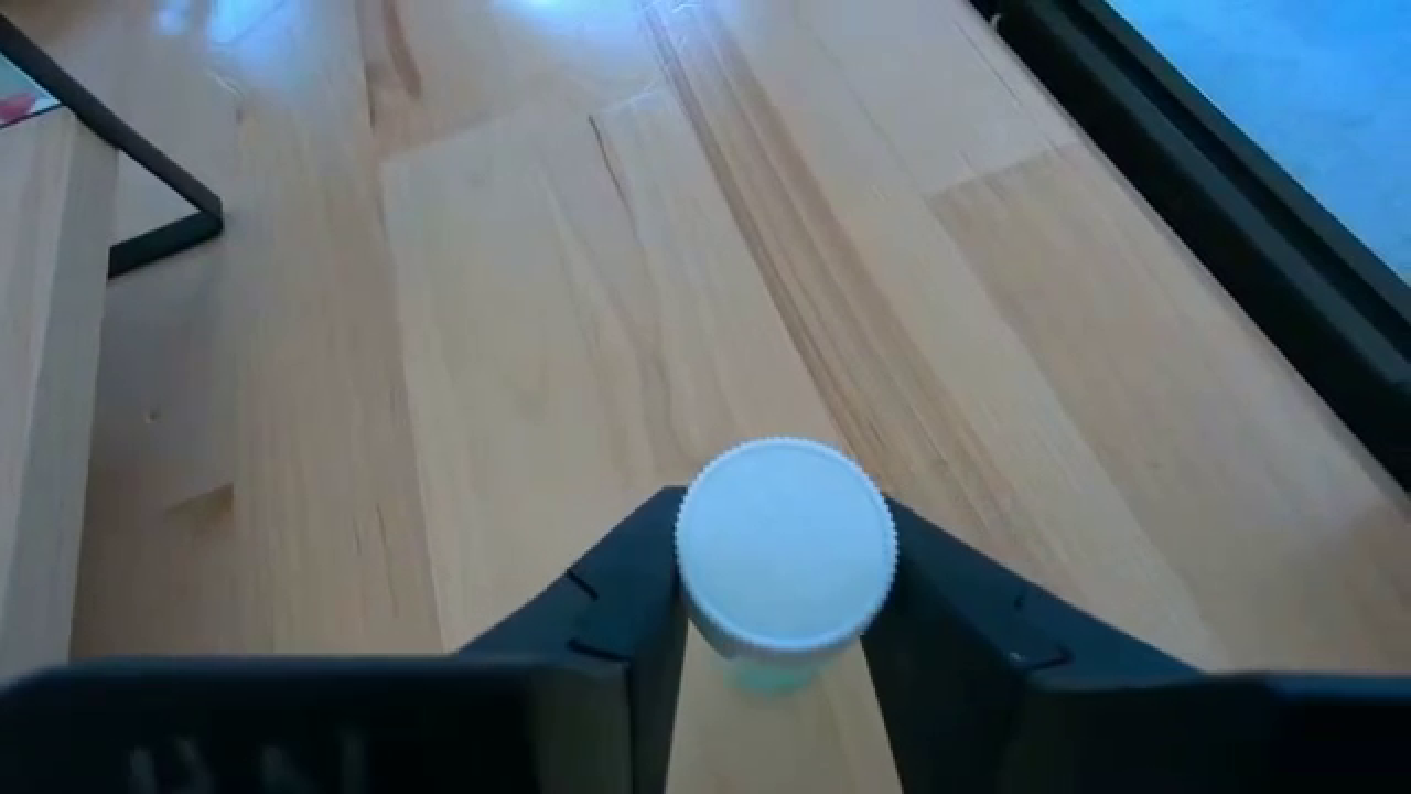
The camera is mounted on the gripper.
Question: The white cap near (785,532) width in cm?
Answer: 2.5

